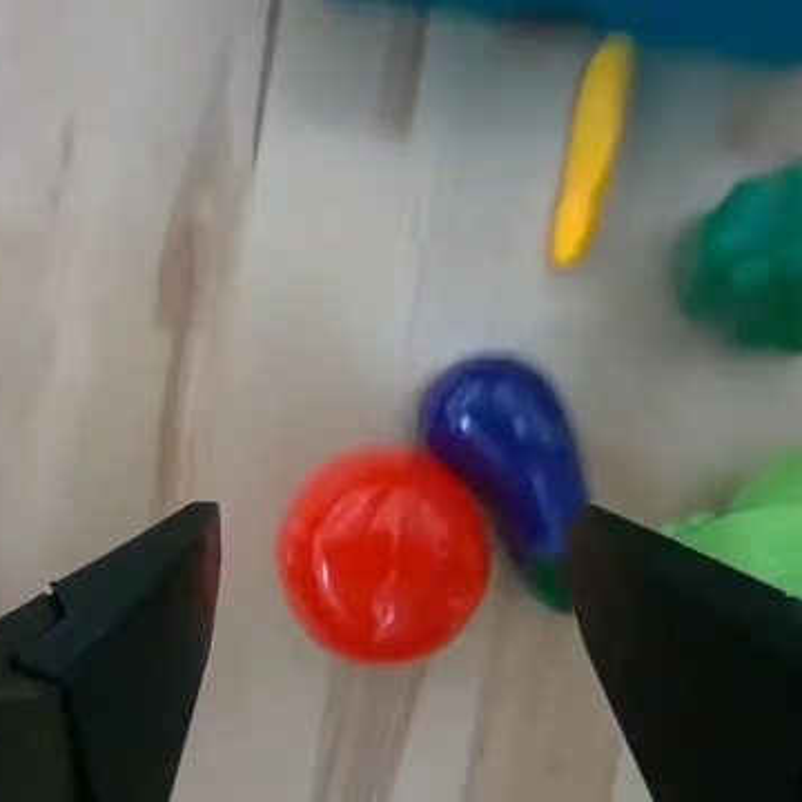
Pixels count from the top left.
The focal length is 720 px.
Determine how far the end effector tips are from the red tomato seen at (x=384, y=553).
8 cm away.
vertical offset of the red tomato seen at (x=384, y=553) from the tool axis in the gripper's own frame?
Move 4 cm down.
